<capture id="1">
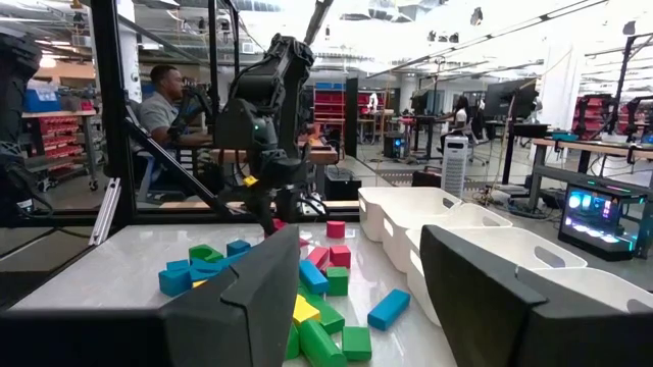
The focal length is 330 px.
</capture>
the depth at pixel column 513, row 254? 0.52 m
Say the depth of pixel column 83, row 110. 3.57 m
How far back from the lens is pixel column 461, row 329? 0.08 m
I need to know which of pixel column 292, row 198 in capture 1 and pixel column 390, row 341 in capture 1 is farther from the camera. pixel column 292, row 198 in capture 1
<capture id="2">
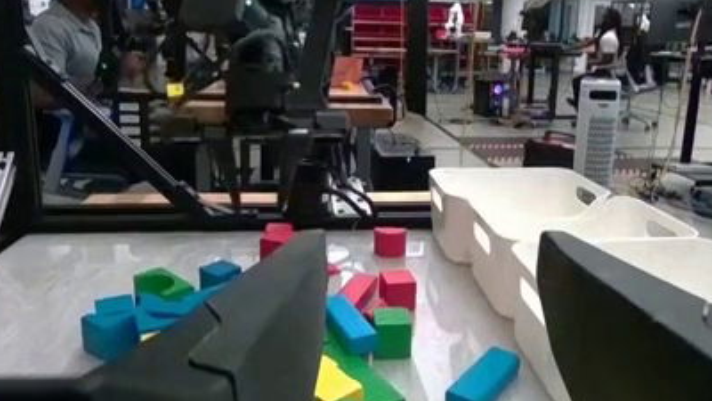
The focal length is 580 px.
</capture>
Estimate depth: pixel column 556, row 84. 4.64 m
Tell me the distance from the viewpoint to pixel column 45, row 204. 0.80 m
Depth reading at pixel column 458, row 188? 0.76 m
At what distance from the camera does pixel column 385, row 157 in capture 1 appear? 4.90 m
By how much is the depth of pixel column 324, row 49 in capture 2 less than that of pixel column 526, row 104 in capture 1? 2.72 m
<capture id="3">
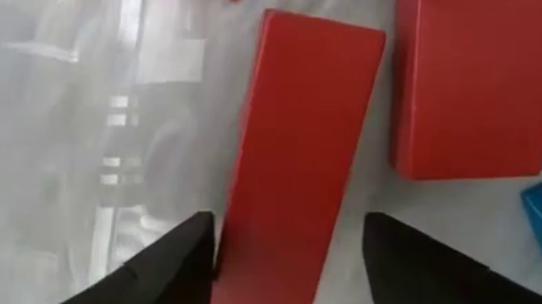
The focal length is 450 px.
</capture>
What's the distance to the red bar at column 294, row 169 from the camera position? 0.09 m
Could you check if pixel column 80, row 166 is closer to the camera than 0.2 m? yes
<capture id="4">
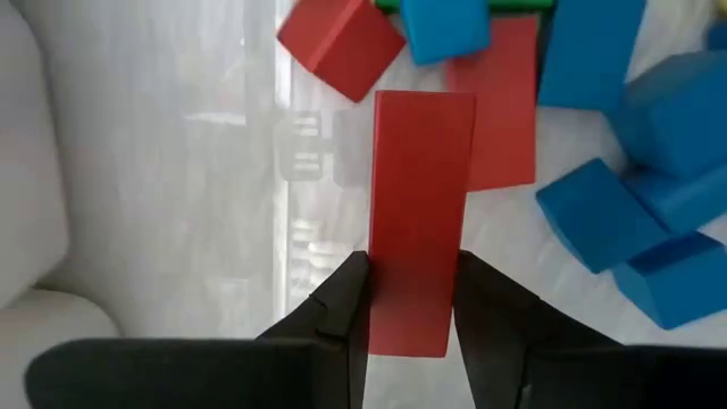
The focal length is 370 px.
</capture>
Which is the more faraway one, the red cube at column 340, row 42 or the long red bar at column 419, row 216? the red cube
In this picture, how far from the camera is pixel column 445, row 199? 0.09 m
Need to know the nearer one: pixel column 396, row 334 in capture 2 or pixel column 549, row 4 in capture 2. pixel column 396, row 334 in capture 2
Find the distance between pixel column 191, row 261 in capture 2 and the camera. 0.68 m
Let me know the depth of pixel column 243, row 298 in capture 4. 0.18 m
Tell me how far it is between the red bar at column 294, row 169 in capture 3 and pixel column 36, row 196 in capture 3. 0.07 m
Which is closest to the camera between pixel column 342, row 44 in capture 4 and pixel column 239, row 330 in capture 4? pixel column 342, row 44 in capture 4
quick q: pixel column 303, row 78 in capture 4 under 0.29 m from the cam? yes
